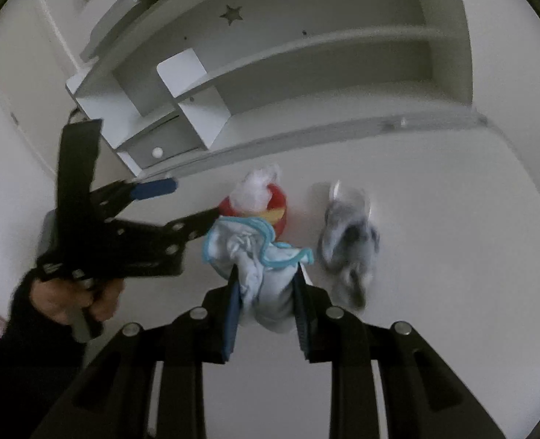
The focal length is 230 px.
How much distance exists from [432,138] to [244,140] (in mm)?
301

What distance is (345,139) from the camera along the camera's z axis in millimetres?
278

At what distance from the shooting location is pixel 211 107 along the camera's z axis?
42.9 centimetres

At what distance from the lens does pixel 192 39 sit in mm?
345

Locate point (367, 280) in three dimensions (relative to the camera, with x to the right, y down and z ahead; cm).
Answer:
(6.8, 4.2, 14.2)

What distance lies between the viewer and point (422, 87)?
29.8 cm

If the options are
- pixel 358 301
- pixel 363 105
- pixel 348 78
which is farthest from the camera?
pixel 348 78

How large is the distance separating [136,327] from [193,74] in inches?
18.27

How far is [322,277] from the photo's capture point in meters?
0.178

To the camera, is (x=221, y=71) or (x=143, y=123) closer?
(x=221, y=71)

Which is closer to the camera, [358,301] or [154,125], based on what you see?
[358,301]

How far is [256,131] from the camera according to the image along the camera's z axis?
1.268 feet

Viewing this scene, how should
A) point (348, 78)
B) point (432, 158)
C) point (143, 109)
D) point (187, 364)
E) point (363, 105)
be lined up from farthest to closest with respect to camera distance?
1. point (143, 109)
2. point (348, 78)
3. point (363, 105)
4. point (432, 158)
5. point (187, 364)

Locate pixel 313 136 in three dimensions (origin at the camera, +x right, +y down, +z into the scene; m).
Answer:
(0.064, -0.121, 0.310)

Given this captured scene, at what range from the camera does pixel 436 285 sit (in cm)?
13.2

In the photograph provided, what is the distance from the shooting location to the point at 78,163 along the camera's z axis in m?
0.091

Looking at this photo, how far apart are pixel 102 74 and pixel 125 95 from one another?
11.5cm

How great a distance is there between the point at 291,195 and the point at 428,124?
0.222 metres

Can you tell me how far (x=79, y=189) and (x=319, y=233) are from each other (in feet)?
0.640

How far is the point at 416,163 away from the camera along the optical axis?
0.208 meters

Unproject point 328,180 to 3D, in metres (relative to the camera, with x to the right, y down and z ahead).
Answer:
(0.065, -0.043, 0.244)

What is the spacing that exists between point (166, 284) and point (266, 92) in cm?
42.1

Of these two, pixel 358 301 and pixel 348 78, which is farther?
pixel 348 78
